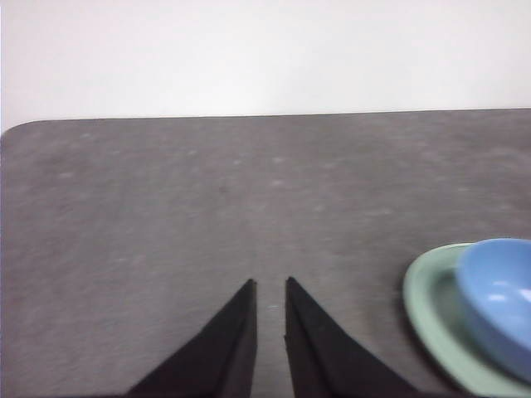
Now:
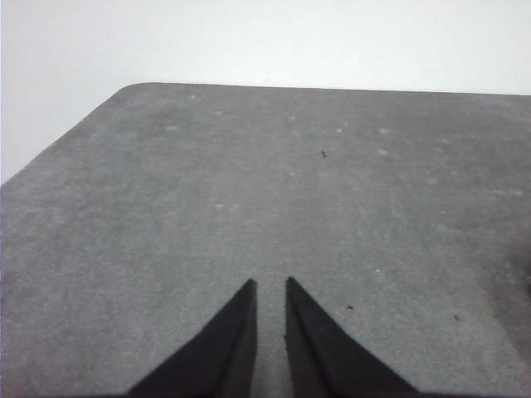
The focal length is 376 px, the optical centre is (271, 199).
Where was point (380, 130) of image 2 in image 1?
[273, 159]
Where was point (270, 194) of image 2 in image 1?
[173, 240]
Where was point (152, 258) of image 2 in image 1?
[54, 330]
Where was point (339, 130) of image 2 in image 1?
[237, 162]
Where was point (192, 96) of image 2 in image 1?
[86, 134]
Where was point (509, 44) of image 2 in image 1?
[378, 70]
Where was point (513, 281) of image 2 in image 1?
[382, 299]
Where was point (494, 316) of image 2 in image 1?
[367, 333]
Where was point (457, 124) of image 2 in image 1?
[340, 147]
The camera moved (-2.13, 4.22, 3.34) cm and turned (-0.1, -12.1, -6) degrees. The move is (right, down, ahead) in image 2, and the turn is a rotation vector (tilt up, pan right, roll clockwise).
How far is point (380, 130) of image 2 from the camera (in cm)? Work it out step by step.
Same point in image 1: (273, 159)
Lens distortion: small
Corrected for the turn = (273, 159) rotated by (0.1, 12.1, 6) degrees = (358, 162)
Disparity in y = 162 − 130 = 32 px
Pixels from centre = 162 − 199 = -37 px
Depth = (focal length × move down − pixels from centre × move ahead) / disparity = (376 × 4.22 − (-37) × 3.34) / 32 = (1586.72 − (-123.58)) / 32 = 1710.3 / 32 = 53.4 cm
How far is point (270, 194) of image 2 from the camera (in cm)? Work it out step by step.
Same point in image 1: (173, 240)
Lens distortion: small
Corrected for the turn = (173, 240) rotated by (0.1, 12.1, 6) degrees = (251, 232)
Disparity in y = 232 − 194 = 38 px
Pixels from centre = 232 − 199 = 33 px
Depth = (focal length × move down − pixels from centre × move ahead) / disparity = (376 × 4.22 − 33 × 3.34) / 38 = (1586.72 − 110.22) / 38 = 1476.5 / 38 = 38.9 cm
